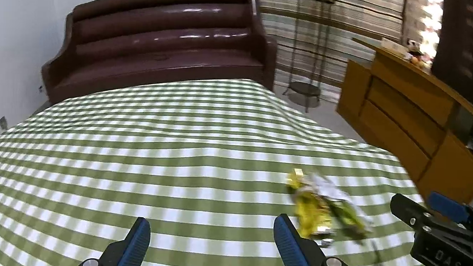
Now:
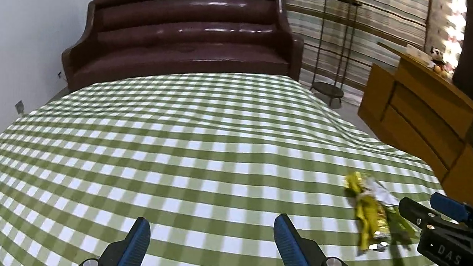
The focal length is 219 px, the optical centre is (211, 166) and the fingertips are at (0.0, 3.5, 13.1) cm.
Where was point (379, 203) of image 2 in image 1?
[322, 198]
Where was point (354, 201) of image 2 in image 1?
[294, 197]
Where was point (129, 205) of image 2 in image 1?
[106, 214]
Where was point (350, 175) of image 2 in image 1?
[292, 173]
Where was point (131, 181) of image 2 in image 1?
[104, 191]
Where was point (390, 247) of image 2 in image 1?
[336, 243]
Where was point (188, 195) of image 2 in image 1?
[159, 201]
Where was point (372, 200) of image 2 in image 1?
[311, 196]
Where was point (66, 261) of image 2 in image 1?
out of view
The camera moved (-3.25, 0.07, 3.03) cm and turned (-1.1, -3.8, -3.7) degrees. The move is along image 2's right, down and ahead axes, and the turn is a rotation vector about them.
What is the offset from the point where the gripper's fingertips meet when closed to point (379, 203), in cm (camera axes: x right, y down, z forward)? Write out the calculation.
Match in image 1: (322, 198)
Lens distortion: too large to triangulate
Depth by eye ≈ 16.4 cm
Right of the camera ≈ 16.4 cm
Down from the camera ≈ 3.7 cm
Offset = (right, down, depth) − fingertips = (16.4, 3.7, 16.4) − (0.0, 3.5, 13.1) = (16.4, 0.2, 3.3) cm
Would closing now pinch that exact spot? no
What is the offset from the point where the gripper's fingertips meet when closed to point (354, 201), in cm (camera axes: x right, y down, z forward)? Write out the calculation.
Match in image 1: (294, 197)
Lens distortion: too large to triangulate
Depth by eye ≈ 18.5 cm
Right of the camera ≈ 14.5 cm
Down from the camera ≈ 3.6 cm
Offset = (right, down, depth) − fingertips = (14.5, 3.6, 18.5) − (0.0, 3.5, 13.1) = (14.5, 0.1, 5.4) cm
Would closing now pinch that exact spot? no
